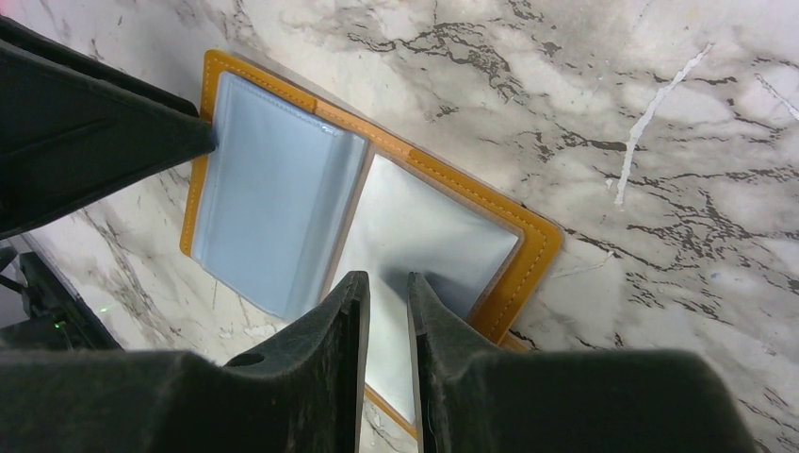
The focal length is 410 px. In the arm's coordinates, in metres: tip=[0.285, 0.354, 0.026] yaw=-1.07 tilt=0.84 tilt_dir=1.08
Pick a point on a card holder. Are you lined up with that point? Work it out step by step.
Card holder: pixel (423, 221)
Where the gripper would land if lowered vertically: (399, 274)
Error right in the image ≈ 0.012 m
Error up in the image ≈ 0.021 m
Image right, in the arm's axes = (cos(yaw), sin(yaw)) = (cos(-1.07), sin(-1.07)) = (0.480, -0.877)
Image up, in the arm's axes = (-sin(yaw), cos(yaw)) = (0.877, 0.480)
Move = error right * image right + error up * image up = 0.012 * (0.480, -0.877) + 0.021 * (0.877, 0.480) = (0.024, 0.000) m
Goal = tip + move = (0.285, 0.354) + (0.024, 0.000) = (0.309, 0.354) m
Distance to move = sqrt(0.024^2 + 0.000^2) = 0.024 m
Lined up (within 0.02 m)? 0.024 >= 0.02, so no
